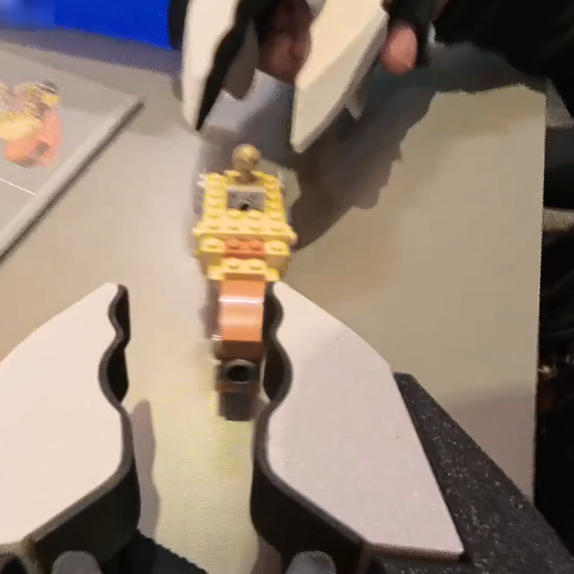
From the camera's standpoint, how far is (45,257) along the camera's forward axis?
208mm

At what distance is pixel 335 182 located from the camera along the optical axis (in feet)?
0.87

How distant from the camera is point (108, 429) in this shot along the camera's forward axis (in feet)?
0.24

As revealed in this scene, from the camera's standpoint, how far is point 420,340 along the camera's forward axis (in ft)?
0.72

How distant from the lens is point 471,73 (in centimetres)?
33.9

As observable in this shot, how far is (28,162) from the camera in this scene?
0.776 feet

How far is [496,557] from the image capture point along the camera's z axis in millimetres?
64
